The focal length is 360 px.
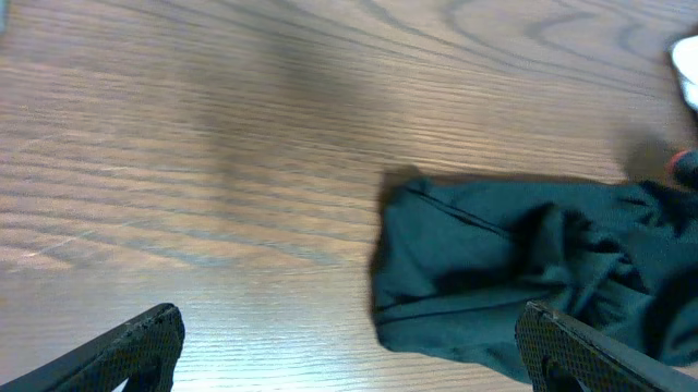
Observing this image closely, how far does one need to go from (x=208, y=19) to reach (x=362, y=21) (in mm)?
135

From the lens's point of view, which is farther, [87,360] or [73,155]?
[73,155]

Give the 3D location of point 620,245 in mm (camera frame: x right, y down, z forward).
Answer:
(266, 49, 348)

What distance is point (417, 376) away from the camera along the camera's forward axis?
0.287 meters

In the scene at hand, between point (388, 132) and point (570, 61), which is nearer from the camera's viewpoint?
point (388, 132)

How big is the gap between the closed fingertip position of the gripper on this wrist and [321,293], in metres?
0.187

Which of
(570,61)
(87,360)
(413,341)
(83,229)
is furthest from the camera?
(570,61)

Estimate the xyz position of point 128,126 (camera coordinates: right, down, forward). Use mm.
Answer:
(-163, -51, 257)

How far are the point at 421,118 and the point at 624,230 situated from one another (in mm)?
241

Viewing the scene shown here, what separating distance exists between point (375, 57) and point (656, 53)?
0.383 m

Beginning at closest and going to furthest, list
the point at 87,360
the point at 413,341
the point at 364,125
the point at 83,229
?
the point at 87,360 < the point at 83,229 < the point at 413,341 < the point at 364,125

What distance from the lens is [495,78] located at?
36.2cm

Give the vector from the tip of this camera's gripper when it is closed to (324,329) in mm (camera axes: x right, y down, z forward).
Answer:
(-20, 69, 177)

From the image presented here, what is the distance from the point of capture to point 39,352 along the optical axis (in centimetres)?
22.0

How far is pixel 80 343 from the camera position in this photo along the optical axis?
22.7cm

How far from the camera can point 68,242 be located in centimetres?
23.4

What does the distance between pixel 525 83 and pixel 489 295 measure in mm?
227

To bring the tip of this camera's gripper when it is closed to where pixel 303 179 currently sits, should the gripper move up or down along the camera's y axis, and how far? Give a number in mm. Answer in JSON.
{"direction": "up", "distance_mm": 47}

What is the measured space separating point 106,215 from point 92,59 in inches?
4.58

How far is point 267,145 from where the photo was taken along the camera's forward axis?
28.4 centimetres

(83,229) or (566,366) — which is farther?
(83,229)

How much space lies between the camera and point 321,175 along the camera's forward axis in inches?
11.50

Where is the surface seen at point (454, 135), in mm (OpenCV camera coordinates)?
(97, -58, 336)

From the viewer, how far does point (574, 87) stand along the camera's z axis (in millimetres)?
392

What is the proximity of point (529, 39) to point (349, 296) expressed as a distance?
33.5 cm

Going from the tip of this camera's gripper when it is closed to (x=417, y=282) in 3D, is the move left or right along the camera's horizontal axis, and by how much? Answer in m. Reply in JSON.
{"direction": "right", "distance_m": 0.056}

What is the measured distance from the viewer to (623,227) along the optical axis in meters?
0.358
